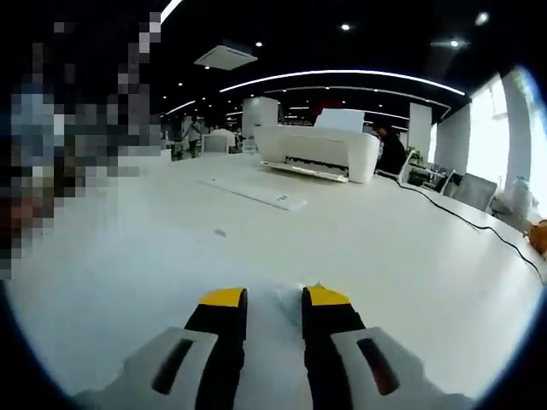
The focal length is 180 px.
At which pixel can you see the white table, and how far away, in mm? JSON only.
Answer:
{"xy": [128, 282], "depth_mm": 107}

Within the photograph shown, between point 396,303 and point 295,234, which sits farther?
point 295,234

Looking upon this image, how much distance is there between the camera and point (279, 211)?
26.8 centimetres

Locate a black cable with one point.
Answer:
(479, 227)

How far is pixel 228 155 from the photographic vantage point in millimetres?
942

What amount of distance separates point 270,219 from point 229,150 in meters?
2.724

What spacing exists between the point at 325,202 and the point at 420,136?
17.358ft

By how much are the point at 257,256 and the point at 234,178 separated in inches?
12.68

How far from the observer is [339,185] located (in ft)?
1.425

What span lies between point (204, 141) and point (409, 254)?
2.943m

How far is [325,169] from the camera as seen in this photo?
55.0cm

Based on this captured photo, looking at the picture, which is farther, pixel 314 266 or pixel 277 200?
pixel 277 200

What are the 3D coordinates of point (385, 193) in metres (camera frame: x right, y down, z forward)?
(0.288, -0.037, 0.401)

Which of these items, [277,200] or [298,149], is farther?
[298,149]

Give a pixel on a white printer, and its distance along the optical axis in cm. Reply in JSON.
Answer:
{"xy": [321, 152], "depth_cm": 54.2}

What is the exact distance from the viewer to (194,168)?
579 millimetres

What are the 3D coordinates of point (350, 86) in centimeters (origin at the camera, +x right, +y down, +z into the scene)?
(207.1, -327.9, 373.9)

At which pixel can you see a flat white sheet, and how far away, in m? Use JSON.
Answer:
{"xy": [256, 192], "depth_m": 0.344}

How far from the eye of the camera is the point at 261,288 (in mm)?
128

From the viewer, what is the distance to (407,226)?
9.05 inches

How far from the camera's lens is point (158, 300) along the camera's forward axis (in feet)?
0.330
